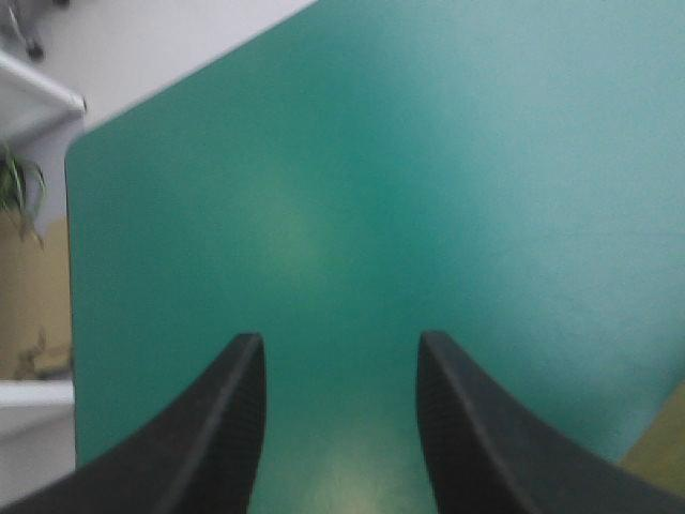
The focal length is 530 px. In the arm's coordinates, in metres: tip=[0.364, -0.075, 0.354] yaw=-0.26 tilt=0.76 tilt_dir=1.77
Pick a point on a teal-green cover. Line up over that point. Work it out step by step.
Teal-green cover: at (427, 162)
Spot straight below the gripper: (503, 381)
Gap right in the picture ≈ -0.039 m
Gap up in the picture ≈ 0.173 m
Picture right, in the arm's axes = (cos(yaw), sin(yaw)) = (cos(-0.26), sin(-0.26)) = (0.966, -0.257)
Picture up, in the arm's axes = (-sin(yaw), cos(yaw)) = (0.257, 0.966)
Move = gap right × picture right + gap up × picture up = -0.039 × (0.966, -0.257) + 0.173 × (0.257, 0.966) = (0.007, 0.177) m
Goal = tip + move = (0.364, -0.075) + (0.007, 0.177) = (0.371, 0.102) m
Distance to move = √(0.007² + 0.177²) = 0.177 m
Already lined up (within 0.02 m)? 0.177 ≥ 0.02, so no
